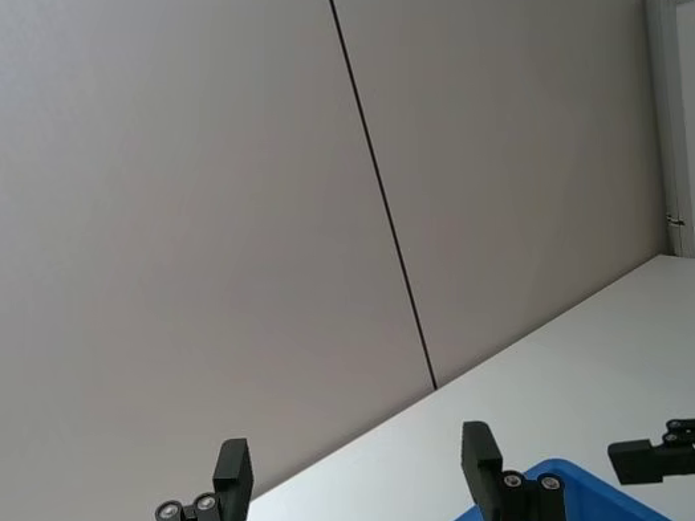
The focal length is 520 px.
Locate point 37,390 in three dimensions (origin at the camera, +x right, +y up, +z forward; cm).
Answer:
(-25.0, -10.5, 41.3)

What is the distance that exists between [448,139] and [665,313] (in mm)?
338

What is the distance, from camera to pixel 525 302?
0.668 metres

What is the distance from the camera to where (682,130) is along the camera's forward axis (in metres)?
0.694

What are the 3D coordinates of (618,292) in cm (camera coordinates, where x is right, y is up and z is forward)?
(36.5, -4.3, 70.5)

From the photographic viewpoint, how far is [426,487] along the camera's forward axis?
1.530 ft

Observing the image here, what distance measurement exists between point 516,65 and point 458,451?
1.408 ft

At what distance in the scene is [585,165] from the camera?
0.680 m

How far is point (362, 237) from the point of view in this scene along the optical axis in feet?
1.776

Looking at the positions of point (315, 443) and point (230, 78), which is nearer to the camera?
point (230, 78)

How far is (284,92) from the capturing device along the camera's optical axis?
0.484 meters

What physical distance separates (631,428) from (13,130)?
568 millimetres

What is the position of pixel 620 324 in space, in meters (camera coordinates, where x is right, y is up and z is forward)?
(0.329, -0.077, 0.631)

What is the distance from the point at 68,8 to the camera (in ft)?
1.297

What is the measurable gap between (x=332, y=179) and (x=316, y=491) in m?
0.303

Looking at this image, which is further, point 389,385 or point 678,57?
point 678,57

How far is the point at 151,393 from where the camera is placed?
0.457 meters

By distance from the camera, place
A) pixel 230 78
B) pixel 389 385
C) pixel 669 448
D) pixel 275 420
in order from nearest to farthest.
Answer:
1. pixel 669 448
2. pixel 230 78
3. pixel 275 420
4. pixel 389 385

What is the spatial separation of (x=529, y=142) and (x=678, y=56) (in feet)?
0.762

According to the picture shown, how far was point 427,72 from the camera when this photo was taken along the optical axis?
551mm

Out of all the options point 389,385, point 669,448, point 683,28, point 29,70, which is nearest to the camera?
point 669,448

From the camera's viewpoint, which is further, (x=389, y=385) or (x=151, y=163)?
(x=389, y=385)

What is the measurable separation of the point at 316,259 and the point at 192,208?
12.9cm
